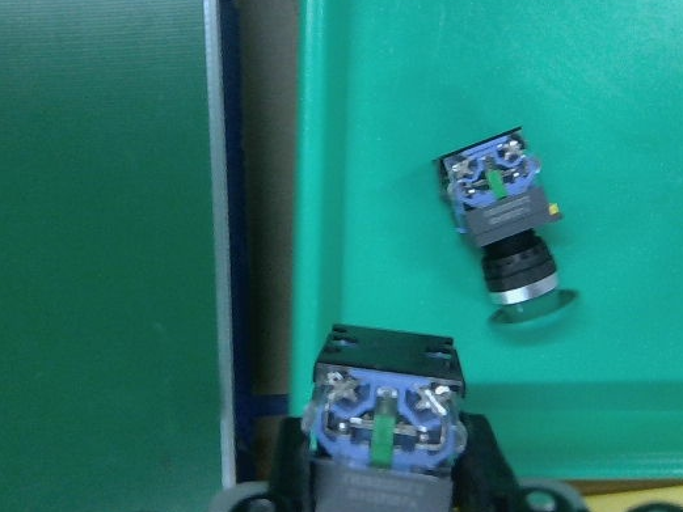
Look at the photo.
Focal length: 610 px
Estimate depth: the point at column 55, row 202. 19 cm.
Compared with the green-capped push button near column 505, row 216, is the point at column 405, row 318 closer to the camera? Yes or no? No.
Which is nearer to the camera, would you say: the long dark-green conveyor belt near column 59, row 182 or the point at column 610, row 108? The long dark-green conveyor belt near column 59, row 182.
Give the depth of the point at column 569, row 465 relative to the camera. 26 cm.
